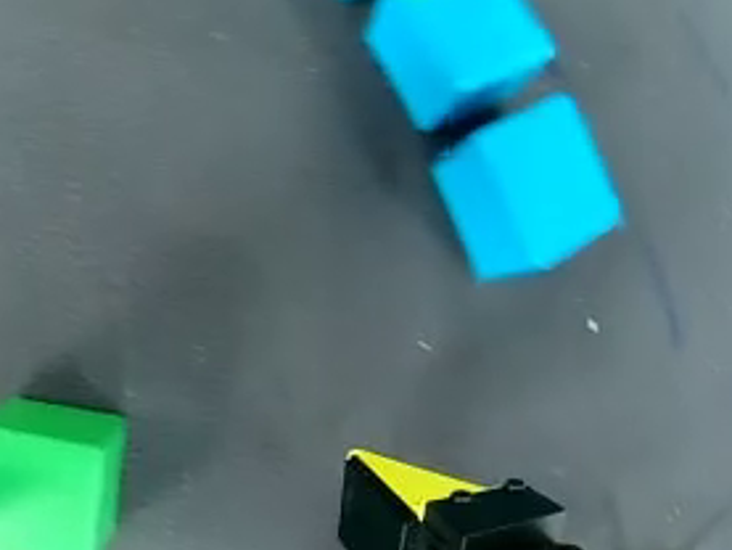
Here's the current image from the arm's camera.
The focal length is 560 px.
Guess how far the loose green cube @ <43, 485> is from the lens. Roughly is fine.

0.09 metres

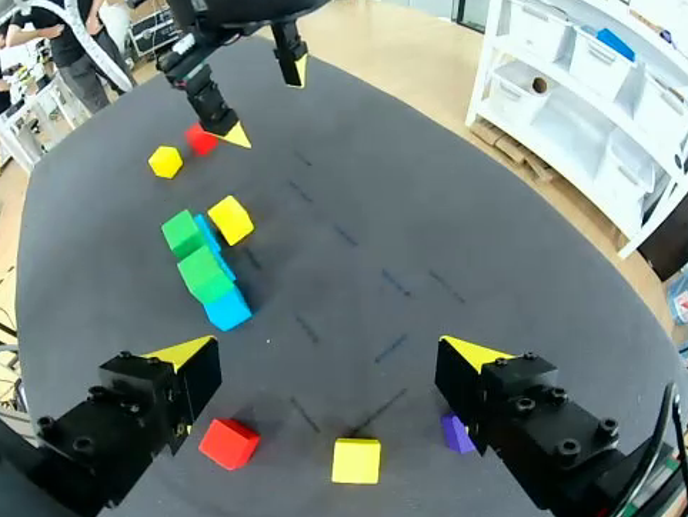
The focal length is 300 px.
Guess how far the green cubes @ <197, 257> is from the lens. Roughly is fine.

0.21 metres

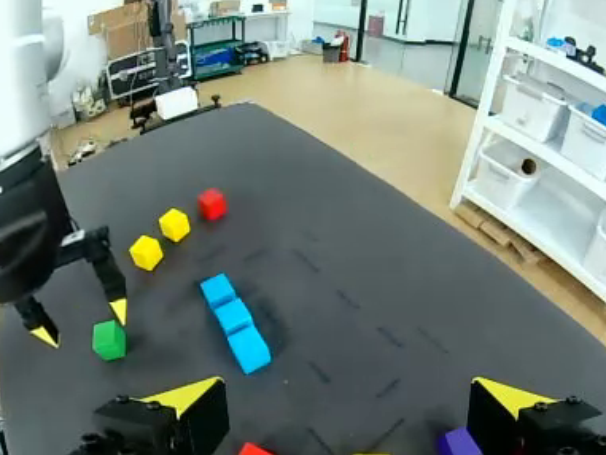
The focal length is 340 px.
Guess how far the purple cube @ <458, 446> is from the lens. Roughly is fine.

0.21 metres

